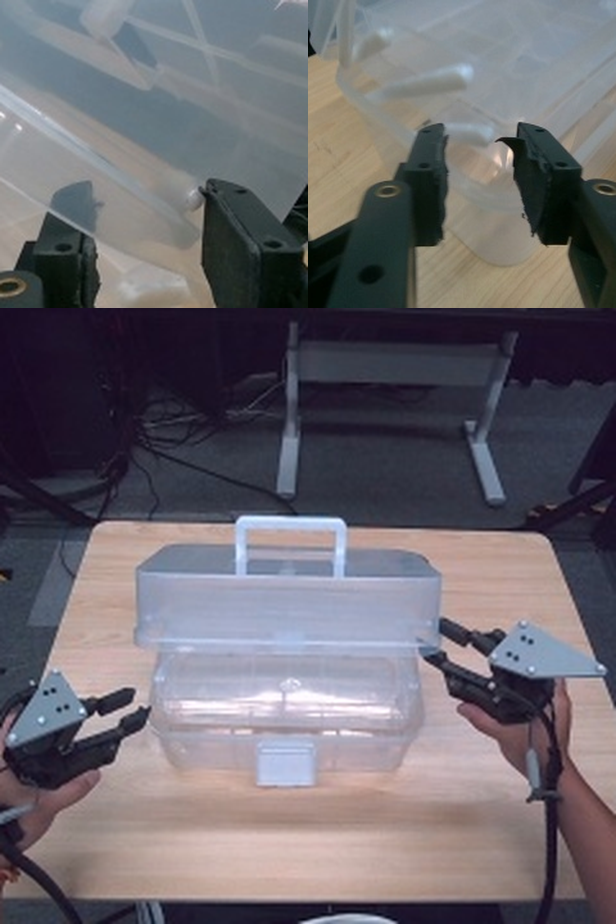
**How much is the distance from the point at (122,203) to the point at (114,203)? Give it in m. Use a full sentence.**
Between the point at (122,203) and the point at (114,203), the distance is 0.002 m.

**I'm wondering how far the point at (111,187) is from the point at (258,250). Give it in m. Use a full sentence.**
A string stretched from the point at (258,250) to the point at (111,187) would measure 0.036 m.

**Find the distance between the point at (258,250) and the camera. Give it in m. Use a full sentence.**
Seen from the camera, the point at (258,250) lies at a depth of 0.077 m.

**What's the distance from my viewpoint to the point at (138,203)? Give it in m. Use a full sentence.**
Relative to the camera, the point at (138,203) sits at a depth of 0.098 m.

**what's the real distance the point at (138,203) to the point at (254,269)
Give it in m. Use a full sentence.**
The vector from the point at (138,203) to the point at (254,269) has a length of 0.032 m.

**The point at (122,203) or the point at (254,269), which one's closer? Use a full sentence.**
Of the point at (254,269) and the point at (122,203), the camera is closer to the point at (254,269).

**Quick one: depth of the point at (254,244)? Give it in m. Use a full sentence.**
From where the picture was taken, the point at (254,244) is about 0.079 m away.

